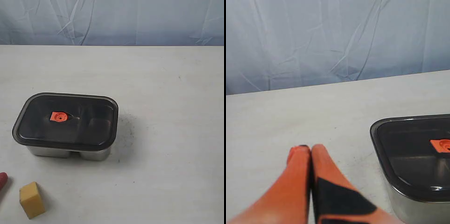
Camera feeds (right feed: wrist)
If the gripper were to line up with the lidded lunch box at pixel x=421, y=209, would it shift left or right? right
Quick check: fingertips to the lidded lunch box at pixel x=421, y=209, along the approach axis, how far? about 3.9 inches
